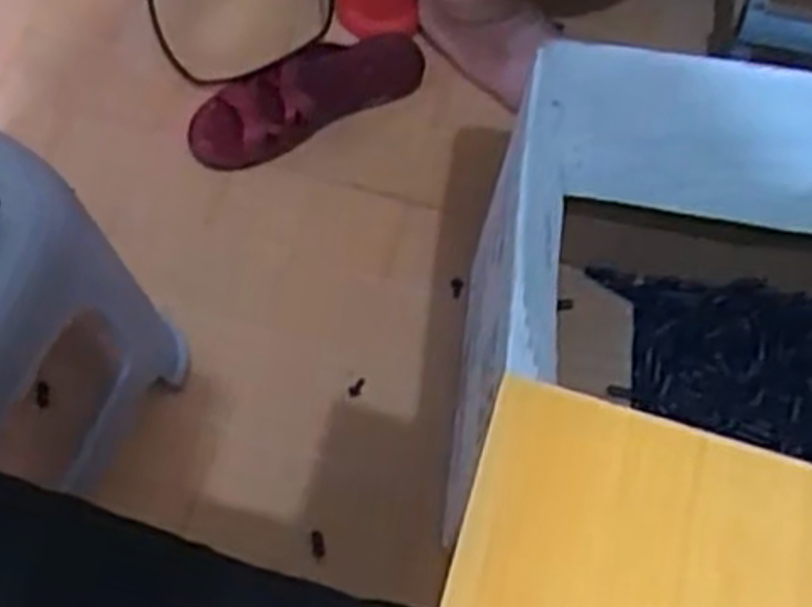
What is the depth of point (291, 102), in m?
0.983
